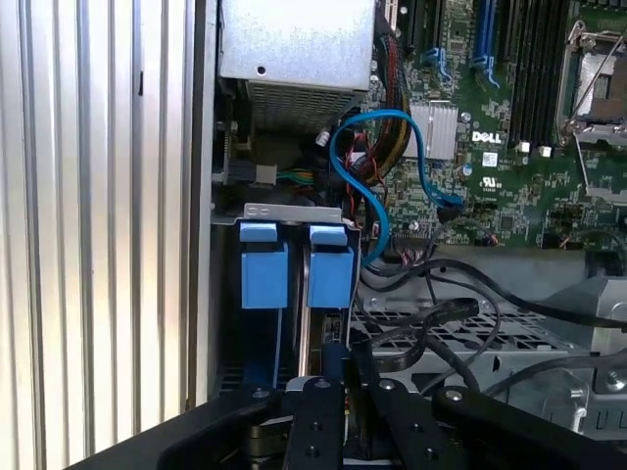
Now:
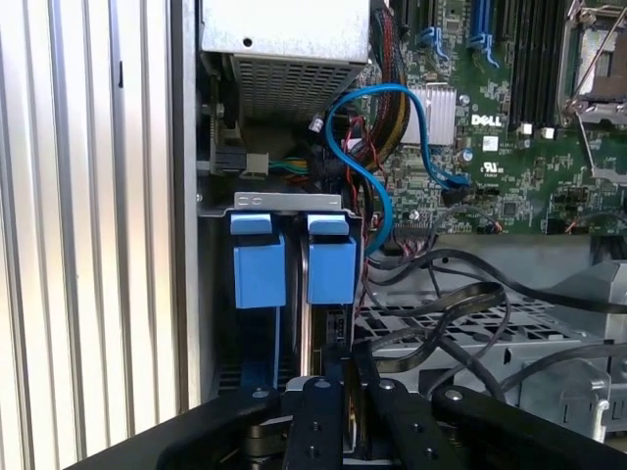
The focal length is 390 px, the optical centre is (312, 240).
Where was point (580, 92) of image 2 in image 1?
[578, 113]
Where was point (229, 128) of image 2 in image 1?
[242, 143]
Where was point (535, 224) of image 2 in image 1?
[531, 238]
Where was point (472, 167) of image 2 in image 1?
[471, 182]
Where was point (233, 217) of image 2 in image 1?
[242, 226]
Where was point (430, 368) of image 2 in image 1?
[422, 372]
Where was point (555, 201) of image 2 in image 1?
[552, 216]
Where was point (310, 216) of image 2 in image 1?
[312, 227]
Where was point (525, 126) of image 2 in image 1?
[523, 144]
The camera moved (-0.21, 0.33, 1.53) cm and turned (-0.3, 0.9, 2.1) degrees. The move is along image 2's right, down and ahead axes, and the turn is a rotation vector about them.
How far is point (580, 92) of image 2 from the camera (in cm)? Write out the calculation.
Same point in image 1: (578, 113)
Lens distortion: small
Without the rotation = (578, 113) rotated by (0.3, -0.9, -2.1) degrees = (565, 103)
Disparity in x = 565 - 580 = -15 px
Pixels from centre = 565 - 312 = 253 px
Depth = (focal length * move right - pixels from centre * move ahead) / disparity = (390 * (-0.21) - 253 * 1.53) / (-15) = (-81.9 - 387.09) / (-15) = -468.99 / (-15) = 31.3 cm
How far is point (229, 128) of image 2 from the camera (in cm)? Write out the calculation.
Same point in image 1: (242, 143)
Lens distortion: small
Without the rotation = (242, 143) rotated by (0.3, -0.9, -2.1) degrees = (232, 143)
Disparity in y = 143 - 128 = 15 px
Pixels from centre = 143 - 240 = -97 px
Depth = (focal length * move down - pixels from centre * move ahead) / disparity = (390 * 0.33 - (-97) * 1.53) / 15 = (128.7 - (-148.41)) / 15 = 277.11 / 15 = 18.5 cm
